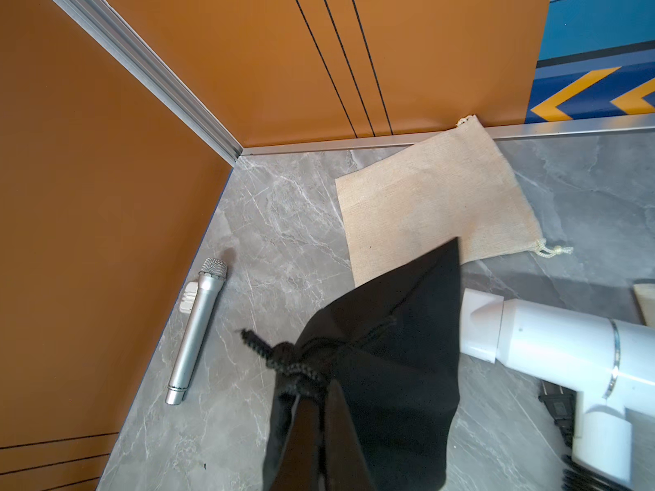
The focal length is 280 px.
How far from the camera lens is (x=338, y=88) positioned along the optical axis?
0.46 meters

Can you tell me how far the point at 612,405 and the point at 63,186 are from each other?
72.4 cm

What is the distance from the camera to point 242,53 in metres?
0.45

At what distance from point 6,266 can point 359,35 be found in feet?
1.95

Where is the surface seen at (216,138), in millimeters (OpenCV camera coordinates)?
(-266, -240, 646)

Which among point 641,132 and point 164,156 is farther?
point 164,156

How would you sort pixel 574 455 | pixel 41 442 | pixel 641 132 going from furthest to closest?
pixel 41 442 > pixel 641 132 > pixel 574 455

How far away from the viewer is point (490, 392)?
0.997ft

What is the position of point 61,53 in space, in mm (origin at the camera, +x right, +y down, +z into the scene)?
(-417, -281, 414)

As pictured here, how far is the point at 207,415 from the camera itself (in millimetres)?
437

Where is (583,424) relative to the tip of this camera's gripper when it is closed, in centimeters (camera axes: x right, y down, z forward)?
(21.5, 9.1, 14.2)

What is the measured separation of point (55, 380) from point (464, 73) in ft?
2.56

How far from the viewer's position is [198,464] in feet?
1.35

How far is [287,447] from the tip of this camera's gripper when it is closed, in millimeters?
30

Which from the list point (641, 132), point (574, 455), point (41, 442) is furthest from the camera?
point (41, 442)

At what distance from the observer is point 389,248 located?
1.337ft

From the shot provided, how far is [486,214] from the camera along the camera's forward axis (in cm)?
36.6

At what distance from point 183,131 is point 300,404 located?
661 millimetres

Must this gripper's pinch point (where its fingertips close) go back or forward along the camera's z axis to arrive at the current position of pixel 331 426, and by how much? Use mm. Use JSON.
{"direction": "back", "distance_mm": 23}

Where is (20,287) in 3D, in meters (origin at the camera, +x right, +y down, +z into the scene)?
(-0.465, 0.059, 0.407)

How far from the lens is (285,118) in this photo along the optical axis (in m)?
0.56

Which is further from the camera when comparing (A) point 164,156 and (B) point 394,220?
(A) point 164,156

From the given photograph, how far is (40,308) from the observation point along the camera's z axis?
42.9 cm

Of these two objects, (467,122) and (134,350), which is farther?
(134,350)

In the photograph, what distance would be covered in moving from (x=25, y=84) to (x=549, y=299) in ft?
2.44

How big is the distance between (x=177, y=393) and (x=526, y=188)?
59.7 cm

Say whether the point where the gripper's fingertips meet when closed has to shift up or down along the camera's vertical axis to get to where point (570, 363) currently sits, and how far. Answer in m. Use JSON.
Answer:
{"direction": "down", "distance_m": 0.045}
